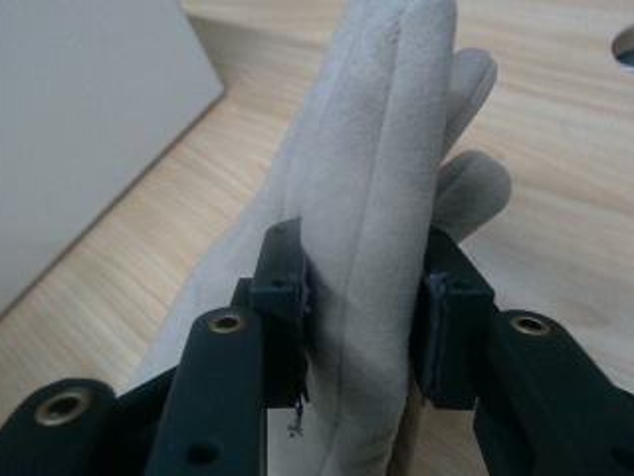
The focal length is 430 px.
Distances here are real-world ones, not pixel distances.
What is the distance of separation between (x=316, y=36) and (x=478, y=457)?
29.0cm

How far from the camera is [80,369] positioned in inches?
8.53

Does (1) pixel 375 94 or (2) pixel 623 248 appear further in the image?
(2) pixel 623 248

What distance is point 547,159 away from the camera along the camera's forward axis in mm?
212

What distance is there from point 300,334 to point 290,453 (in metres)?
0.045

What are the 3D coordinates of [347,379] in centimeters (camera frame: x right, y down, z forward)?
(0.6, 2.9, 8.8)

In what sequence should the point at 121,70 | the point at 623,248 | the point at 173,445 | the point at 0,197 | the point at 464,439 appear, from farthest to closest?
the point at 121,70 → the point at 0,197 → the point at 623,248 → the point at 464,439 → the point at 173,445

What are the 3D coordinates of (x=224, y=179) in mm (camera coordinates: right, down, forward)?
(-57, -36, 264)

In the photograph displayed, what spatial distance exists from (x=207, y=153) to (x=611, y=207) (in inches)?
8.88

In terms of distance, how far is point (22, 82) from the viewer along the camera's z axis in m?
0.211

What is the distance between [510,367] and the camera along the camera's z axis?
0.062 meters

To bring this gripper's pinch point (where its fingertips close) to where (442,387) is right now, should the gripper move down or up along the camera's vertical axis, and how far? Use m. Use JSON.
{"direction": "down", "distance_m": 0.021}

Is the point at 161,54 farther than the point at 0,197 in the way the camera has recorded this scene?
Yes

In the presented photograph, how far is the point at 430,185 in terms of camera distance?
0.080 m

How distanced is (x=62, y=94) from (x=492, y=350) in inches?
9.74

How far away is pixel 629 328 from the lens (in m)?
0.163

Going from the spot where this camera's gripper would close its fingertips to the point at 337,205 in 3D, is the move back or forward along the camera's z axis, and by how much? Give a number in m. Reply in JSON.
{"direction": "back", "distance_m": 0.029}

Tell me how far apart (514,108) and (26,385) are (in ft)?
0.977

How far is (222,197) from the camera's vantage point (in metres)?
0.256

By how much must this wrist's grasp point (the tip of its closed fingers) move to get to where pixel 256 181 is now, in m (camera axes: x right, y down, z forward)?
(-0.043, -0.040, 0.144)

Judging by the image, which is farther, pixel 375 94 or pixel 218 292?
pixel 218 292

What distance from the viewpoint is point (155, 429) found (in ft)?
0.210

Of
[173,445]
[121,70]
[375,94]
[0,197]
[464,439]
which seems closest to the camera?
[173,445]

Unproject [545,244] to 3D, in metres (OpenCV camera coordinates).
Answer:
(0.100, 0.003, 0.189)

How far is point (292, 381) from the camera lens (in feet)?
0.260

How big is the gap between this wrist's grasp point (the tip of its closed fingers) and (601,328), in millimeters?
118

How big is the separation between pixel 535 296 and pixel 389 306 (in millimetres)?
123
